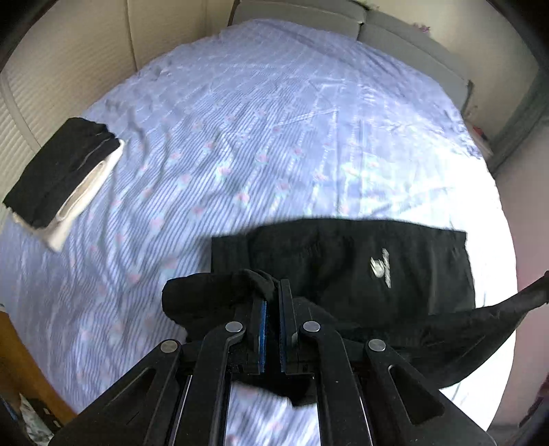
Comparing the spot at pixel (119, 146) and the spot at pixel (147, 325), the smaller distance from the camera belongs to the spot at pixel (147, 325).
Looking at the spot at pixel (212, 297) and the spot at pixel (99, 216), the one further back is the spot at pixel (99, 216).
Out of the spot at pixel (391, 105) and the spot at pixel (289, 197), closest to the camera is the spot at pixel (289, 197).
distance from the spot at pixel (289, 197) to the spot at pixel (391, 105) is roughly 589 mm
